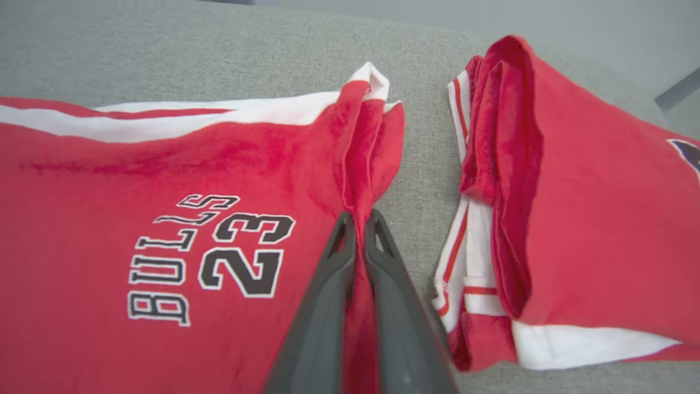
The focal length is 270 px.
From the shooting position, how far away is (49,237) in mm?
108

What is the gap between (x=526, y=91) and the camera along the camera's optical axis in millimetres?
143

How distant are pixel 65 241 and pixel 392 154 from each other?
0.474 ft

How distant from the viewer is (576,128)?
0.142 metres

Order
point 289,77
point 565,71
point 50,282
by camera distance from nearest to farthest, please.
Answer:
1. point 50,282
2. point 289,77
3. point 565,71

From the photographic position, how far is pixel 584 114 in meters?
0.149

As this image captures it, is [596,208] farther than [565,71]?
No

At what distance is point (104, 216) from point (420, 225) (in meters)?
0.153

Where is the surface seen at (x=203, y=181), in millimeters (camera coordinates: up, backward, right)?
(7, -129, -71)

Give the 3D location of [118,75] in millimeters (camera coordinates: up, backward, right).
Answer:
(84, -182, -162)

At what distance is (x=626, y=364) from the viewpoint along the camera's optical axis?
13.5 cm

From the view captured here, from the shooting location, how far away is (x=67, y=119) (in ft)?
0.457

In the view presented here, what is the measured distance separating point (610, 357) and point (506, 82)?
0.151 metres

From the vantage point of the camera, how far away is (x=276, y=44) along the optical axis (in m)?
0.210

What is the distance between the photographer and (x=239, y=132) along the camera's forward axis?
0.131m

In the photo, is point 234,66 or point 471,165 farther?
point 234,66

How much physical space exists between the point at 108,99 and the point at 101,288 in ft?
0.453

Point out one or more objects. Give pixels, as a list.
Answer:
- leg hem (363, 143)
